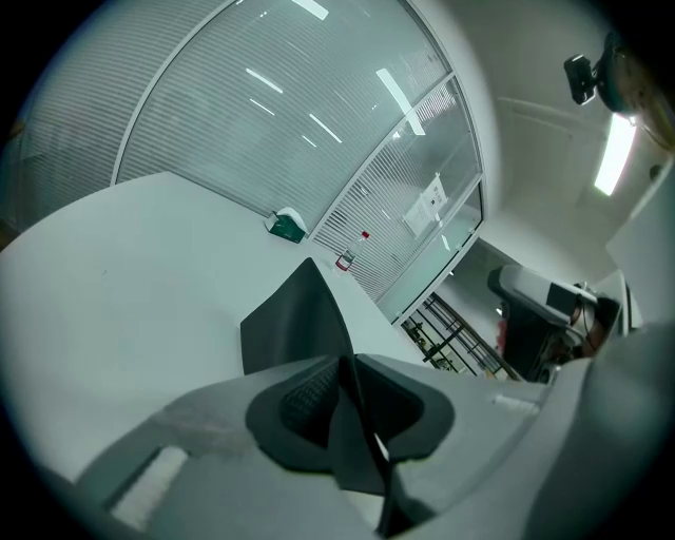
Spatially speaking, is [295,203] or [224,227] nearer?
[224,227]

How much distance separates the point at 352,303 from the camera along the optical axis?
1.842 ft

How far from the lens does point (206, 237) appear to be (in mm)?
314

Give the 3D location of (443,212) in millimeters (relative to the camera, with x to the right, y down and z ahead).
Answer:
(963, -585, 1288)

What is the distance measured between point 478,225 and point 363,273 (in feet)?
6.455

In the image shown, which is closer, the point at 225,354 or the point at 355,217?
the point at 225,354

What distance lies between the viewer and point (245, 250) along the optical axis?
0.387 m

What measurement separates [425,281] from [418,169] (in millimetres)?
1478

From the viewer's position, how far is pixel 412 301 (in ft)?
7.204

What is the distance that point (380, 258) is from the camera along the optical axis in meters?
1.293

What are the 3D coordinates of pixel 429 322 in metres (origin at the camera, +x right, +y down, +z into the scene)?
(1.461, 0.780, 2.363)

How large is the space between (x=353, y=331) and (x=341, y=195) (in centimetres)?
71.6

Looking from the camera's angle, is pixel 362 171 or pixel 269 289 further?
pixel 362 171

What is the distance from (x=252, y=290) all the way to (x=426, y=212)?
138.2 cm

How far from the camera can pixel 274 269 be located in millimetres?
414

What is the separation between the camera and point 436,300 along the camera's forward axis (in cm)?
237.5

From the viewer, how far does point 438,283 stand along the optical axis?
6.961 ft

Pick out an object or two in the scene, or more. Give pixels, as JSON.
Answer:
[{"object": "dark cover", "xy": [296, 321]}]
